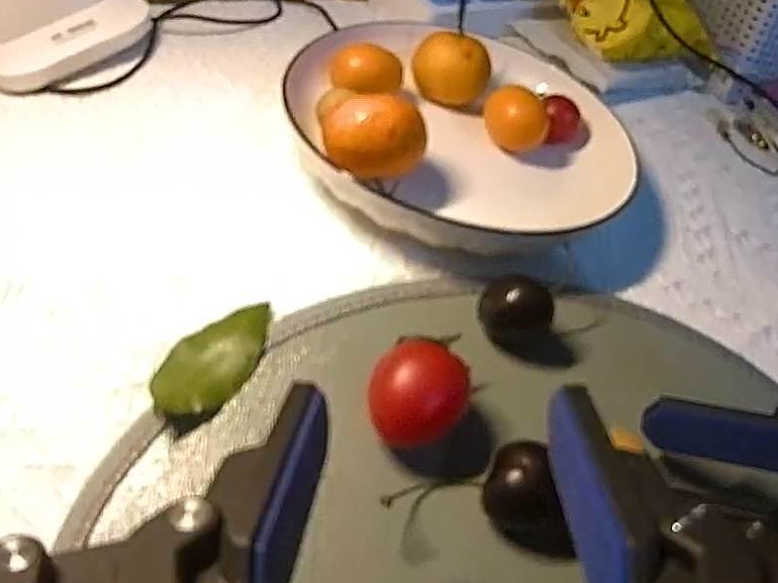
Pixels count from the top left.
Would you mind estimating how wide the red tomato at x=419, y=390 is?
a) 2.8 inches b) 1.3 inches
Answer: b)
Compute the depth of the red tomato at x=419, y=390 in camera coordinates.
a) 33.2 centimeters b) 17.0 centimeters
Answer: b)
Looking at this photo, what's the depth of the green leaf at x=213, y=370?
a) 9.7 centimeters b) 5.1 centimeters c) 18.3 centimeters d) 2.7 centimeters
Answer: c)
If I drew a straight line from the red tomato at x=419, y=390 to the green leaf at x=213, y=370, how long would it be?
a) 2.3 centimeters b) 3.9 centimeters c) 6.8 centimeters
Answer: c)
